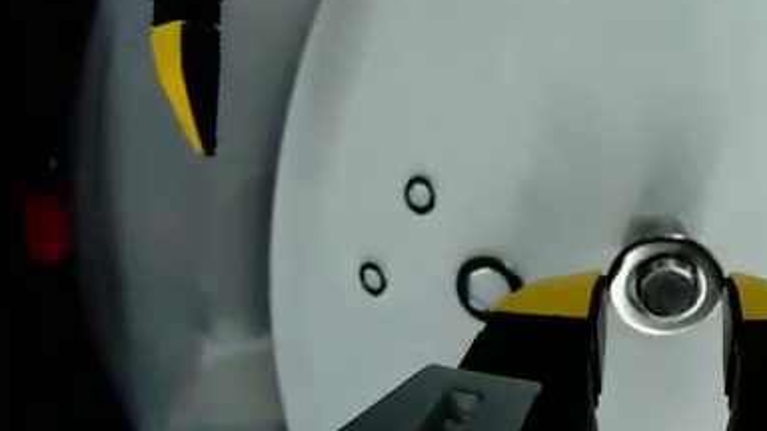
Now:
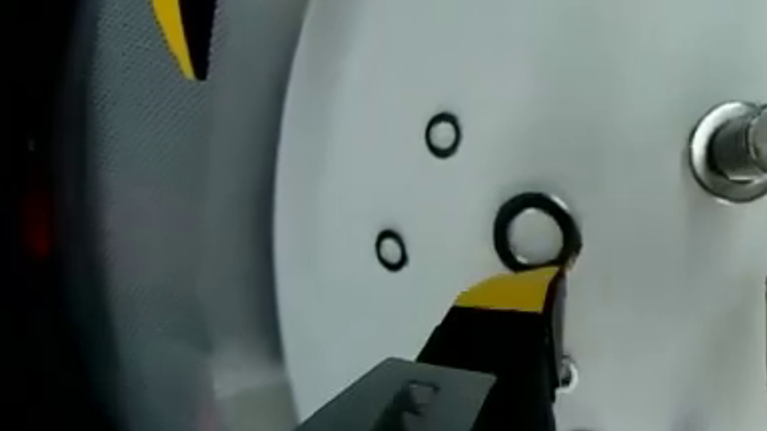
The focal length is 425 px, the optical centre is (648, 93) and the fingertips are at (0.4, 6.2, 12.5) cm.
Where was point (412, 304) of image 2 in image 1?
[390, 328]
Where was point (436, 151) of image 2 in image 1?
[413, 207]
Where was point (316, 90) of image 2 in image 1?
[314, 126]
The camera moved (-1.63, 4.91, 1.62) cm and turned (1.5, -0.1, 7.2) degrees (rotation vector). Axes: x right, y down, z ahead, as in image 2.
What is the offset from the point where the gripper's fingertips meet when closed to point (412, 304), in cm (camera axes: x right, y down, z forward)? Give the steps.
Match in image 1: (390, 328)
Lens distortion: too large to triangulate
Estimated depth ≈ 14.8 cm
Right of the camera ≈ -10.3 cm
Down from the camera ≈ 9.2 cm
Offset = (right, down, depth) - fingertips = (-10.3, 9.2, 14.8) - (0.4, 6.2, 12.5) = (-10.7, 3.0, 2.3) cm
Would closing now pinch that exact spot? no
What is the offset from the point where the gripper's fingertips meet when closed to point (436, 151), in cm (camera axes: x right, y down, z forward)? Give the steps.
Match in image 1: (413, 207)
Lens distortion: too large to triangulate
Estimated depth ≈ 16.1 cm
Right of the camera ≈ -8.9 cm
Down from the camera ≈ 2.4 cm
Offset = (right, down, depth) - fingertips = (-8.9, 2.4, 16.1) - (0.4, 6.2, 12.5) = (-9.3, -3.8, 3.6) cm
Would closing now pinch that exact spot? no
